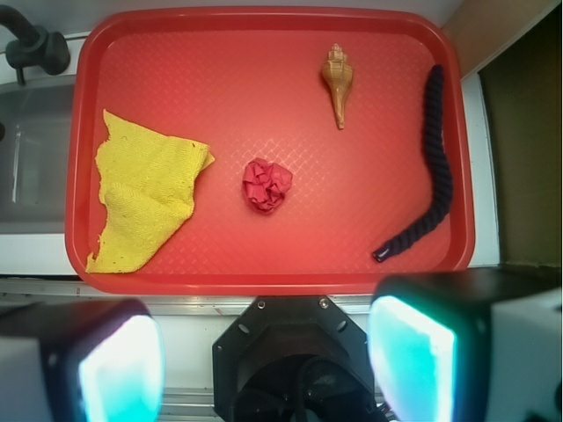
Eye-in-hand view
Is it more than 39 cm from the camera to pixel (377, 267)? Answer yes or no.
No.
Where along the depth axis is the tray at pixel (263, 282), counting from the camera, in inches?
11.0 in.
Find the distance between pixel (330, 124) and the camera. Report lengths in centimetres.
30.5 cm.
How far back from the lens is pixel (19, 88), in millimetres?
310 mm.
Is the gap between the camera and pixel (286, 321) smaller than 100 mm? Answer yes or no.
No.
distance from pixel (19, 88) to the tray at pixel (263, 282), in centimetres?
36.0 cm.
